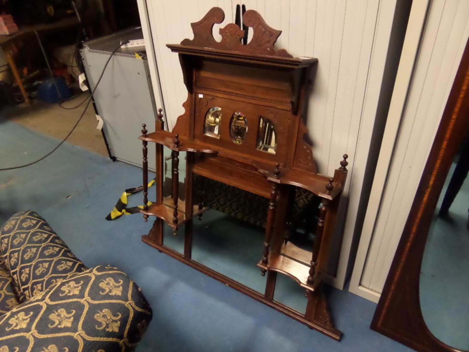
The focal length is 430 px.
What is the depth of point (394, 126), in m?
1.646
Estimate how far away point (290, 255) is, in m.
1.951
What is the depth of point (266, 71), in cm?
172.9
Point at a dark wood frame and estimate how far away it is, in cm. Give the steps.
Position in the image: (244, 162)
Endpoints: (211, 10), (293, 317)
Size in the image = sqrt((293 - 211)^2 + (317 - 10)^2) = 318 px
Actual size ≈ 136.1 cm
Depth = focal length * actual size / size in the image = 430 * 136.1 / 318 = 184.0 cm
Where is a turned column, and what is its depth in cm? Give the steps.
Position in the image: (270, 218)
Endpoints: (262, 275), (277, 163)
Size in the image = sqrt((277 - 262)^2 + (275 - 163)^2) = 113 px
Actual size ≈ 47.9 cm
Depth = focal length * actual size / size in the image = 430 * 47.9 / 113 = 182.3 cm
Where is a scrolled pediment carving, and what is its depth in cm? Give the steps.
Position in the image: (236, 34)
Endpoints: (191, 27), (292, 56)
Size in the image = sqrt((292 - 191)^2 + (56 - 27)^2) = 105 px
Actual size ≈ 41.9 cm
Depth = focal length * actual size / size in the image = 430 * 41.9 / 105 = 171.6 cm
